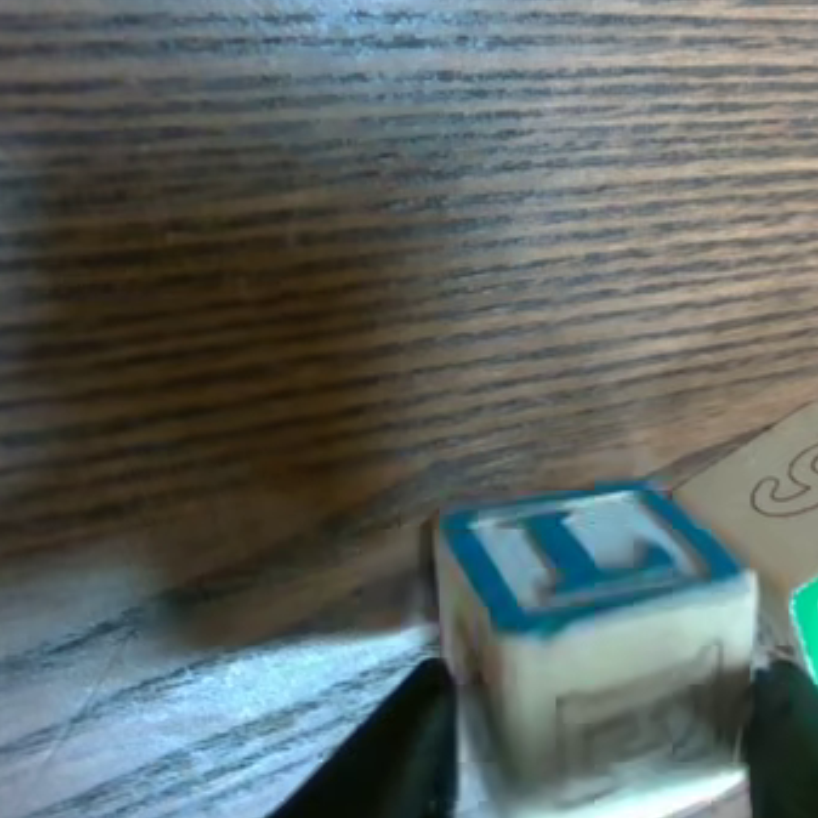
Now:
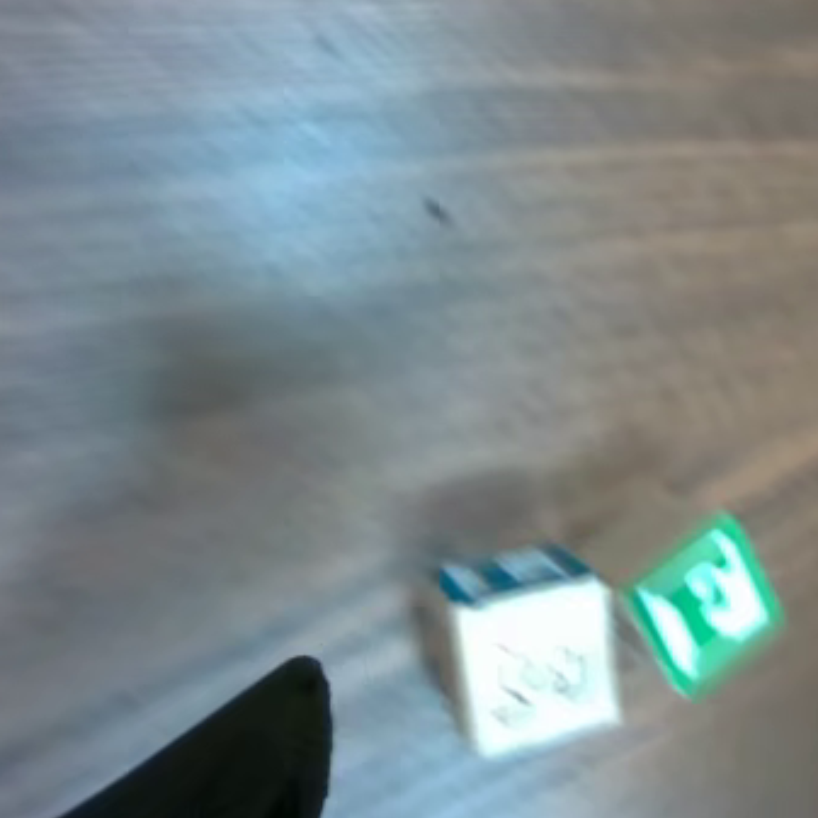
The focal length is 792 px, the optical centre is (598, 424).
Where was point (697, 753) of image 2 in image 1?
hidden
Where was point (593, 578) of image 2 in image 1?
[745, 587]
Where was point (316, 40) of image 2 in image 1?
out of view
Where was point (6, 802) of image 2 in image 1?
out of view
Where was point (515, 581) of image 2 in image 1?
[597, 569]
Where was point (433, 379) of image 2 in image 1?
[480, 180]
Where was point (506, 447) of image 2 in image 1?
[595, 316]
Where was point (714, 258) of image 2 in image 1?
out of view
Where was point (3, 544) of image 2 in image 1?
out of view
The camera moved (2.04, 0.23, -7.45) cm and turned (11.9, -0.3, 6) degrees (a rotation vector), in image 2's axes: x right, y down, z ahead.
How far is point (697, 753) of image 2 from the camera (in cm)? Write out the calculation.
In image 1: hidden, so can't triangulate
Depth by eye ≈ 20.5 cm
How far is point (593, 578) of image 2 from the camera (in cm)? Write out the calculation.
In image 1: (745, 587)
Lens distortion: small
With the camera's turn undone = (745, 587) rotated by (-11.9, 0.3, -6) degrees = (785, 751)
Disparity in x = 785 - 593 = 192 px
Pixels from centre = 785 - 598 = 187 px
Depth = (focal length × move right - pixels from centre × move ahead) / disparity = (792 × 2.04 - 187 × (-7.45)) / 192 = (1615.68 - (-1393.15)) / 192 = 3008.83 / 192 = 15.7 cm
